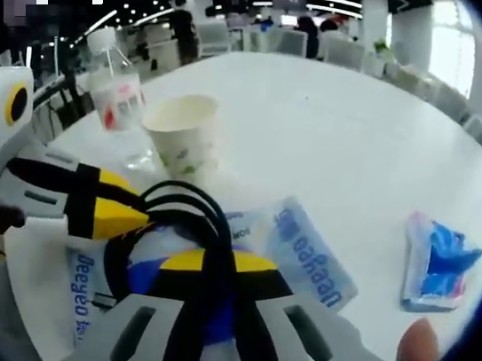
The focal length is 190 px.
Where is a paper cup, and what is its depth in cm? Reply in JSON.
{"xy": [197, 161], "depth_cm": 16.5}
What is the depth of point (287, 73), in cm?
50.9
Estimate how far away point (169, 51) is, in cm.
358.1
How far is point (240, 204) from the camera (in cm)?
17.4
